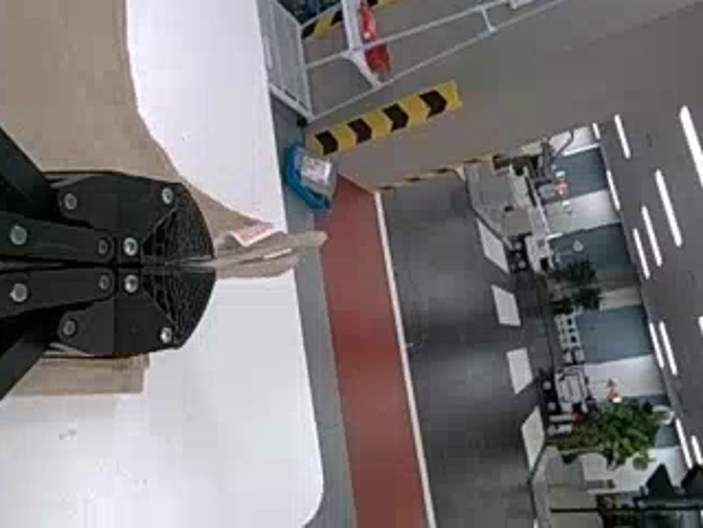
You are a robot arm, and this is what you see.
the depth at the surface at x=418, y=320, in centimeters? around 346.4 cm
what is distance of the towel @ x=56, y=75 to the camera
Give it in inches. around 13.0 in
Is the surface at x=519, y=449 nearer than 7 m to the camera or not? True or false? true
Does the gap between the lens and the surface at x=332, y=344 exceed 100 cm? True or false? true
